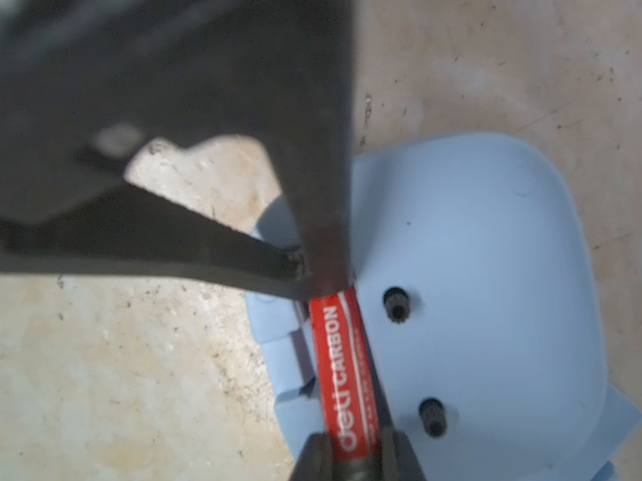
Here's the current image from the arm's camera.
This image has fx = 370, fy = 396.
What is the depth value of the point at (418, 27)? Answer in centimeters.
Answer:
11.8cm
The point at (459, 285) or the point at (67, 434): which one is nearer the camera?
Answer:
the point at (459, 285)
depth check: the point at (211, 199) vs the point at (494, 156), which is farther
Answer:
the point at (211, 199)
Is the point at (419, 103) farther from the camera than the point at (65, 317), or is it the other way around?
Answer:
the point at (65, 317)
